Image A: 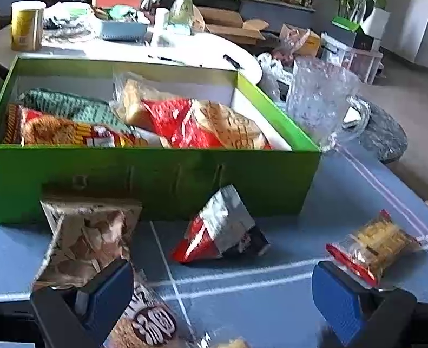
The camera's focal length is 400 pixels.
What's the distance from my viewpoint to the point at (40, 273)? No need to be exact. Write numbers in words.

nine inches

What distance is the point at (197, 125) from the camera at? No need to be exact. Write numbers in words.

fourteen inches

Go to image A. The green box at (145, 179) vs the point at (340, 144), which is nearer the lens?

the green box at (145, 179)

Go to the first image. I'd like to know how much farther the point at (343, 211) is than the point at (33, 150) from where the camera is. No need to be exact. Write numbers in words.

five inches

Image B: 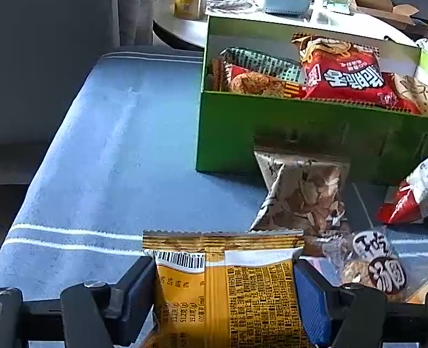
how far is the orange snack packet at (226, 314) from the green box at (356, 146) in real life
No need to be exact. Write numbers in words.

eight inches

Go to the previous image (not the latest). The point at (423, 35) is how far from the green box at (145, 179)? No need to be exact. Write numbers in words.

one hundred seventy-six inches

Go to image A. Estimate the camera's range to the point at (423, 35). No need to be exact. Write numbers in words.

one hundred fifty inches

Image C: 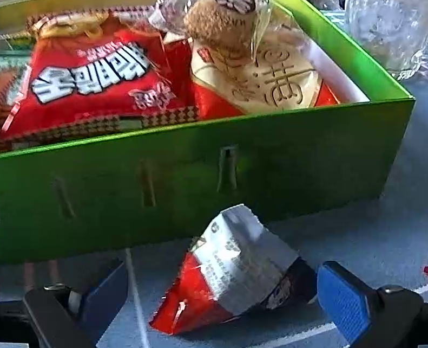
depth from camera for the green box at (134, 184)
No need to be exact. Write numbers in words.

seven inches

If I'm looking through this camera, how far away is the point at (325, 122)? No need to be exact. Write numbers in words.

seven inches

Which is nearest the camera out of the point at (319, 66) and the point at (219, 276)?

the point at (219, 276)

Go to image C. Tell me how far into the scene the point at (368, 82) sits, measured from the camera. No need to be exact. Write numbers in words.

eight inches

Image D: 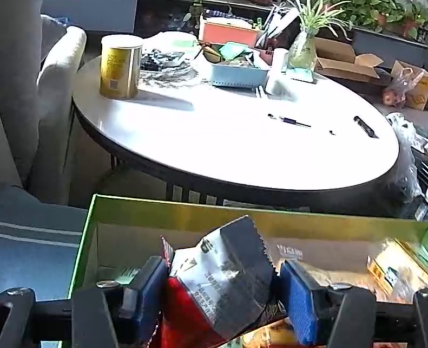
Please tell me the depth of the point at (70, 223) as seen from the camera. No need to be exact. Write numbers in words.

thirteen inches

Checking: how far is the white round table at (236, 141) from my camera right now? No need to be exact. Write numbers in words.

twenty-eight inches

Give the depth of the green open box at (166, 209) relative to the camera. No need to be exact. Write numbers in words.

eleven inches

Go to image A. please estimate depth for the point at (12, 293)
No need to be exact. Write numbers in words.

nine inches

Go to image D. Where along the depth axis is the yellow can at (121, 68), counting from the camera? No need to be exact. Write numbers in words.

thirty inches

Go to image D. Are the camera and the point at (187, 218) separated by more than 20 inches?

no

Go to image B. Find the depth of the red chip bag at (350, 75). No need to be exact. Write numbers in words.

thirteen inches

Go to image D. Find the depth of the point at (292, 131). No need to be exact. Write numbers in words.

thirty-one inches

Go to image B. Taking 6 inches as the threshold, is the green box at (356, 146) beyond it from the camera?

yes

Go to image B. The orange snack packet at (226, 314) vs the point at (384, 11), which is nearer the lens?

the orange snack packet at (226, 314)

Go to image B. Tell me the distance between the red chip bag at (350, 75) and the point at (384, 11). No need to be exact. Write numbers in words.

ninety-three inches

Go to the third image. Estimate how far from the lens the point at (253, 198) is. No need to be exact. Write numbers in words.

seven inches

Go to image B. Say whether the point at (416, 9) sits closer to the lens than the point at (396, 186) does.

no

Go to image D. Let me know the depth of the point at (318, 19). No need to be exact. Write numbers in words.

forty-two inches

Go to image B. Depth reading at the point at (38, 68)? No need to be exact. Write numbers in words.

twenty-four inches

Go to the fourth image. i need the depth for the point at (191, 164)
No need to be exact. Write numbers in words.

twenty-five inches

